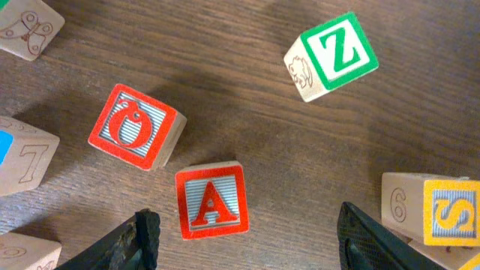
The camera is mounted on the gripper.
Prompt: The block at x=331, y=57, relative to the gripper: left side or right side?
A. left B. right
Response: B

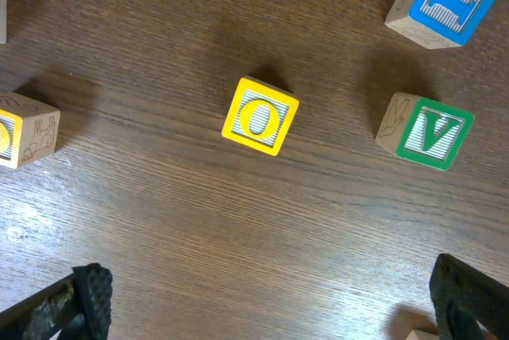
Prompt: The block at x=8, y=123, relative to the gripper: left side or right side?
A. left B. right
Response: A

